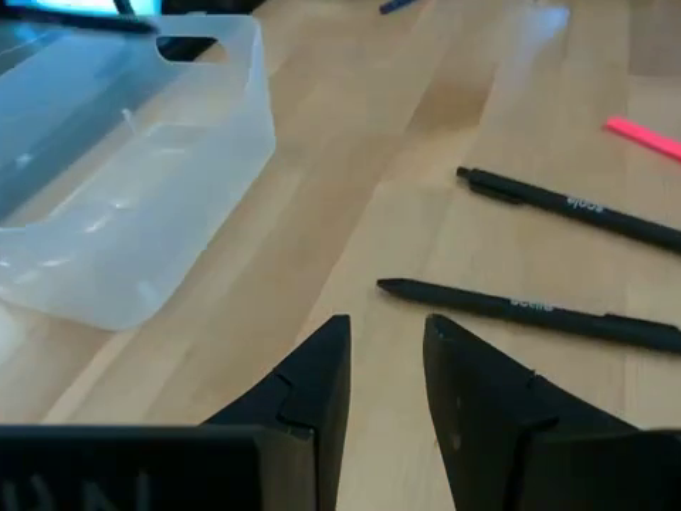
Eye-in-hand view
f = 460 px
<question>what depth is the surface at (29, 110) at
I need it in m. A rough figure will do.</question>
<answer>Around 0.29 metres</answer>
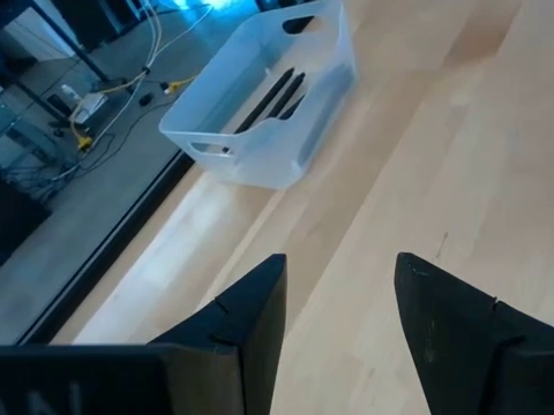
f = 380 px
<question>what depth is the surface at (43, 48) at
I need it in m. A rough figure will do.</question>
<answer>Around 3.81 metres</answer>
